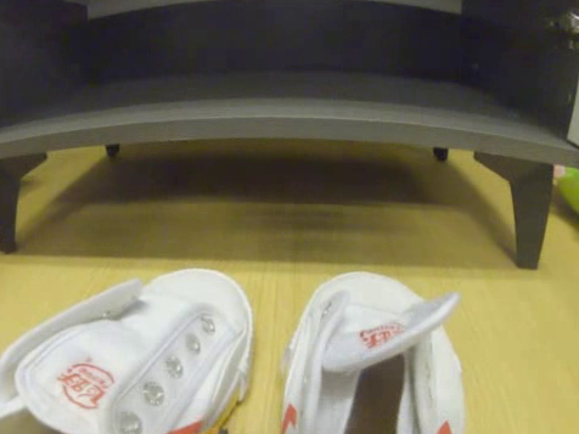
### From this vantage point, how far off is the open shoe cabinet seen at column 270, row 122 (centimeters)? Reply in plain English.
About 21.9 cm from the camera.

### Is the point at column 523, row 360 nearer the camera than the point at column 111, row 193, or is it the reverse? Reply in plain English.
Pretty sure it's the point at column 523, row 360.

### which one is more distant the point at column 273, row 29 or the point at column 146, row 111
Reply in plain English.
It would be the point at column 273, row 29.

